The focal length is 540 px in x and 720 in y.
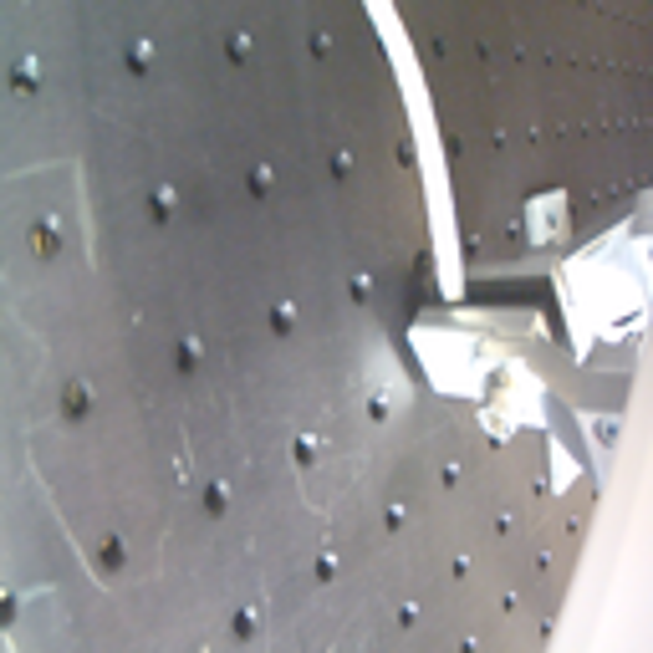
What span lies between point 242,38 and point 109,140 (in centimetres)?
3.8

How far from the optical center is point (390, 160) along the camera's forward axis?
0.149 meters

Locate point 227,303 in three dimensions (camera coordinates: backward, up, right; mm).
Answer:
(-119, 5, -21)

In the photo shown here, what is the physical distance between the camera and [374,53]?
14.7cm

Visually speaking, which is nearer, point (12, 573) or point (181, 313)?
point (12, 573)

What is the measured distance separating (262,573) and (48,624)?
5.0 centimetres

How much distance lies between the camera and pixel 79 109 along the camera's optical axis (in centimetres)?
9.9

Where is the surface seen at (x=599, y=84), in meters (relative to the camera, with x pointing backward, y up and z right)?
(-0.238, 0.092, 0.137)

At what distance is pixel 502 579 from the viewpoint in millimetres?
180

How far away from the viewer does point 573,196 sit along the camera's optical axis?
21.5 centimetres

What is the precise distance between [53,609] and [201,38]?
9.8cm

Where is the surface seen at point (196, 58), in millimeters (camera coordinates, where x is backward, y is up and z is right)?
(-115, 46, -29)

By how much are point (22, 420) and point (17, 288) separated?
0.019 meters

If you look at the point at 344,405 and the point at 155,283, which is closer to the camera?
the point at 155,283

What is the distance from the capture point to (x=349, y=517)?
0.139 metres

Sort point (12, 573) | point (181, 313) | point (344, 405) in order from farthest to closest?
point (344, 405) → point (181, 313) → point (12, 573)

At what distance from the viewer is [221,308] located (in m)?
0.118

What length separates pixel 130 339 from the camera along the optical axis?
0.347 ft

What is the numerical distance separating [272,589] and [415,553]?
4.9 centimetres

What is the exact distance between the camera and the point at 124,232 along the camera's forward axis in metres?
0.105

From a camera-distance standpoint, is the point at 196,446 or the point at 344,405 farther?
the point at 344,405

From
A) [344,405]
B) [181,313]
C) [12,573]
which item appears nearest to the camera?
[12,573]
